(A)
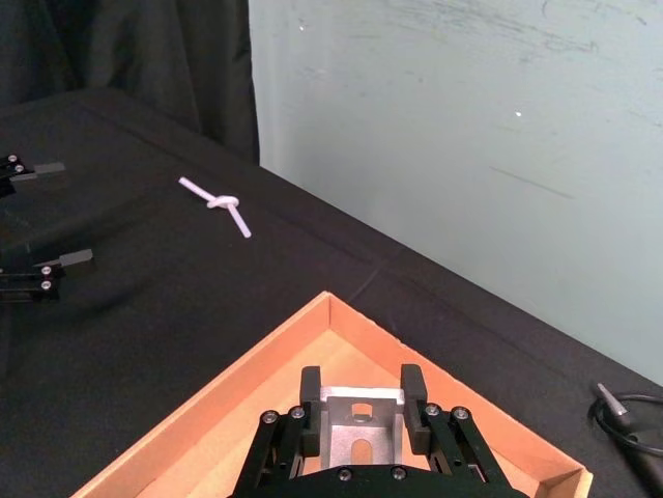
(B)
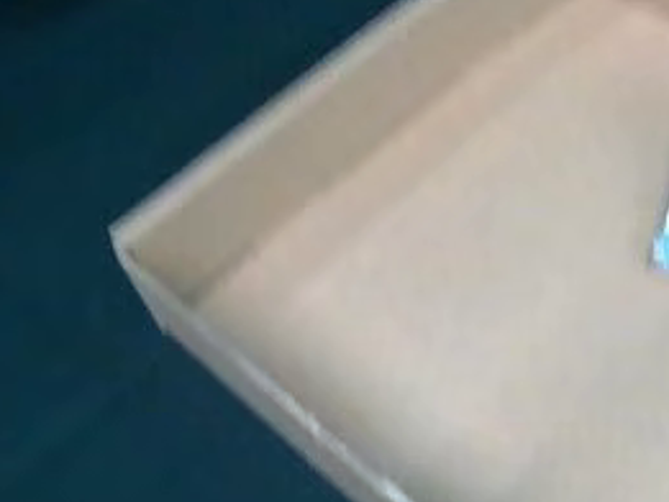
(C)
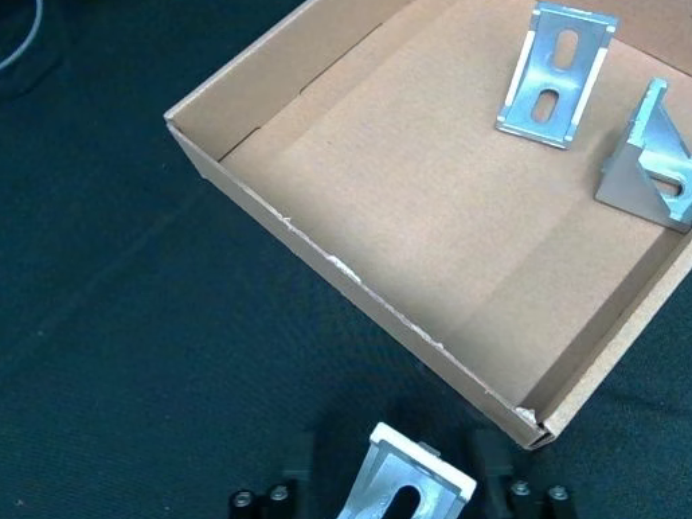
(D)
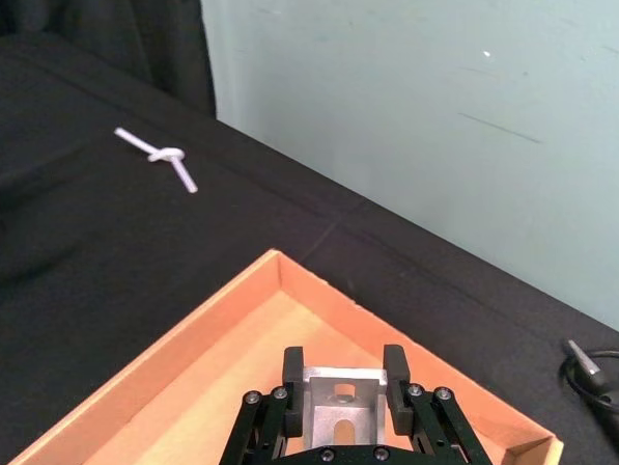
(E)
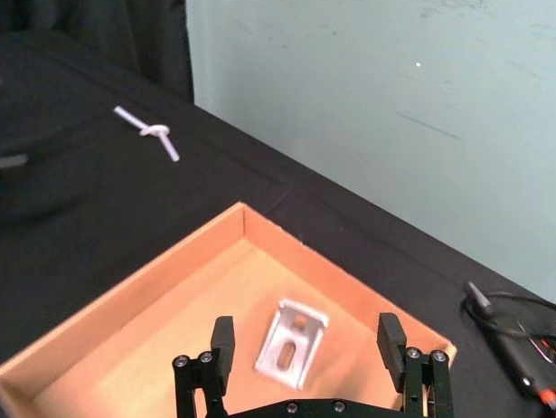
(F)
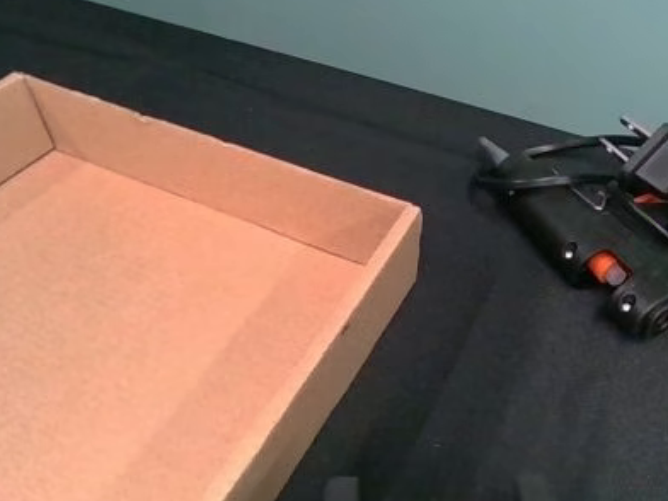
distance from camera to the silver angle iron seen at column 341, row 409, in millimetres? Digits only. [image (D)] 163
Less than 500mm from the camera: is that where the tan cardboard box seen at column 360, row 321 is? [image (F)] yes
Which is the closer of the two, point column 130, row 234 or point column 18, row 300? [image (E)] point column 18, row 300
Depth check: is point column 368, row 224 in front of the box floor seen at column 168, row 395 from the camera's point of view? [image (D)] no
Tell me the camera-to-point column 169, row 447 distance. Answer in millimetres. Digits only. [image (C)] 210
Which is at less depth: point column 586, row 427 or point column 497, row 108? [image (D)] point column 586, row 427
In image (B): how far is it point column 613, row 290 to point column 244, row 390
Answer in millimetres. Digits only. 110
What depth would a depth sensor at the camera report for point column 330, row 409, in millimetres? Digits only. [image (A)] 156
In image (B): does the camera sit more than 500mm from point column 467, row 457 no
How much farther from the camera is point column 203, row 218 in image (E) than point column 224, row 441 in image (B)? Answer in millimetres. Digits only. 71
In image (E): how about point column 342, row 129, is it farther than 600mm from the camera yes
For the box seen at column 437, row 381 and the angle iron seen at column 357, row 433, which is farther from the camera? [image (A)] box
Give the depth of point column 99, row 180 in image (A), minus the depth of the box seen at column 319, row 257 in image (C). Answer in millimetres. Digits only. 271
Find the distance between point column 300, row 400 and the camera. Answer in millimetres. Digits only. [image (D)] 142
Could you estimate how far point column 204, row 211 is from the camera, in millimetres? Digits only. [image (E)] 360
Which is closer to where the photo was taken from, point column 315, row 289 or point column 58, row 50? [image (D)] point column 315, row 289
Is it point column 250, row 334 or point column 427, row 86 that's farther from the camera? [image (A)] point column 427, row 86
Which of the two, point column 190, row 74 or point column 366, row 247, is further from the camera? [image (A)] point column 190, row 74
